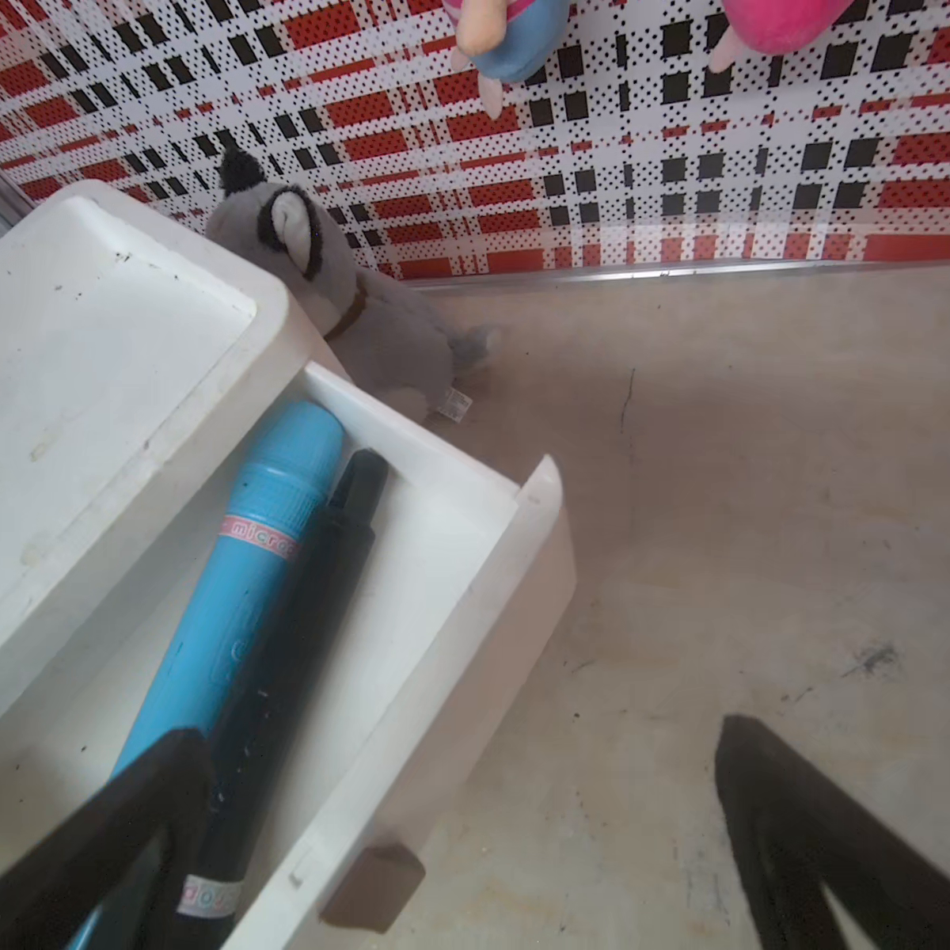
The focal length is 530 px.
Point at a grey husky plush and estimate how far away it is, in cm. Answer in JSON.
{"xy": [400, 354], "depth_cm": 46.5}
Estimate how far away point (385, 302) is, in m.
0.46
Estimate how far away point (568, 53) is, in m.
0.41
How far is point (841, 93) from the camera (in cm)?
38.3
